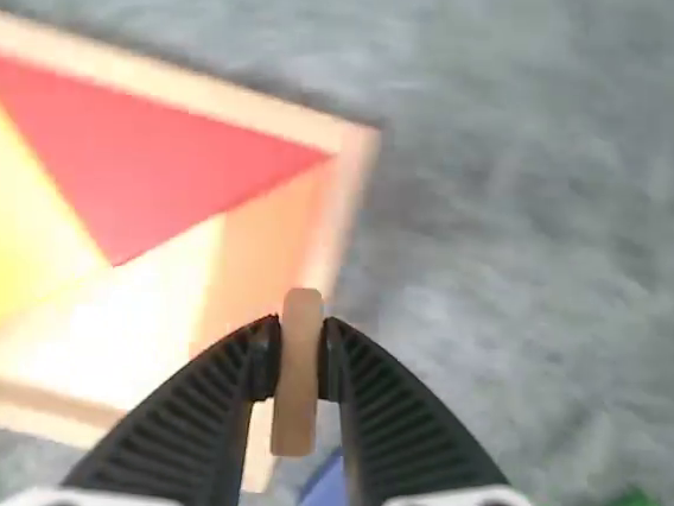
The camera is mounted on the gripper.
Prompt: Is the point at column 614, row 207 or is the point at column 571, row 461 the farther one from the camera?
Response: The point at column 571, row 461.

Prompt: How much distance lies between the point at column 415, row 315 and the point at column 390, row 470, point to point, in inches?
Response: 3.4 in.

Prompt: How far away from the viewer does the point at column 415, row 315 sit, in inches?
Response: 6.7 in.

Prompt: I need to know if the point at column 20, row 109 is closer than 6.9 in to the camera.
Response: Yep.

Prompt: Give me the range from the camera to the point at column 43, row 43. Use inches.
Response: 5.3 in.

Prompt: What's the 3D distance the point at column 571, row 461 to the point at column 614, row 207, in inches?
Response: 3.4 in.

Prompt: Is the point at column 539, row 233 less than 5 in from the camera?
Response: Nope.

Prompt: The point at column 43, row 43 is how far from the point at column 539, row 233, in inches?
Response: 5.7 in.

